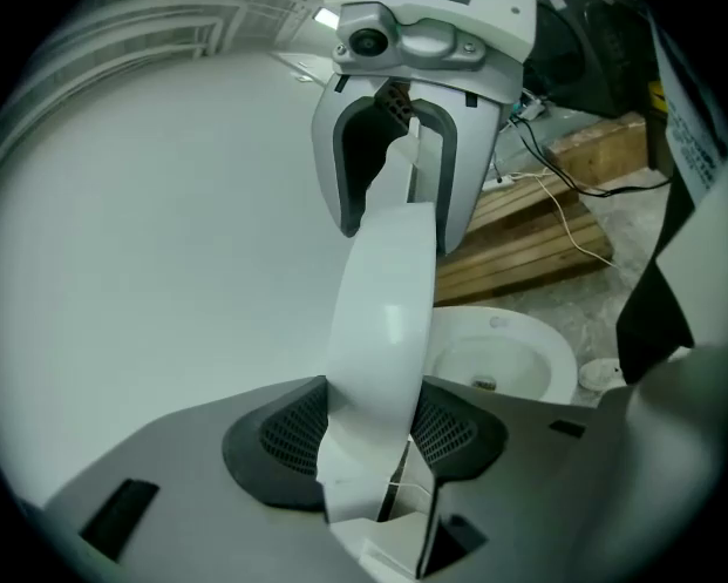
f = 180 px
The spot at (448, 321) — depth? I'd say 0.460 meters.
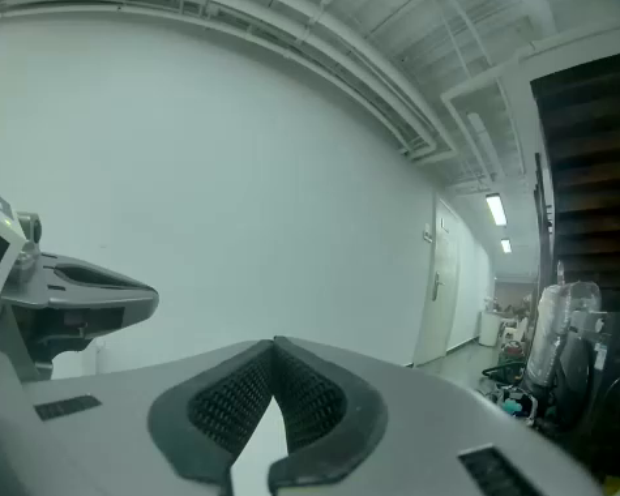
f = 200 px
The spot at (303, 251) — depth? I'd say 1.152 meters.
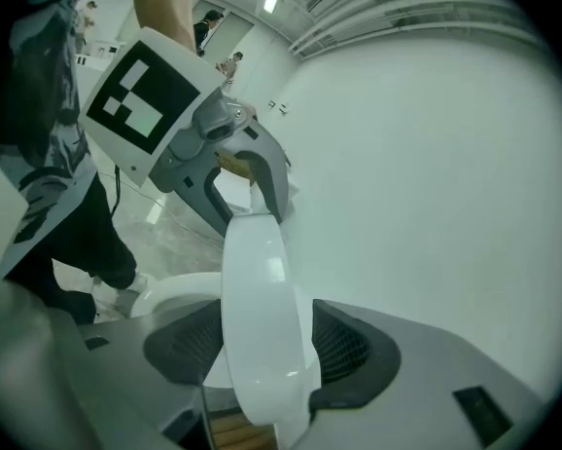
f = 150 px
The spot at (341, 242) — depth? I'd say 0.637 meters.
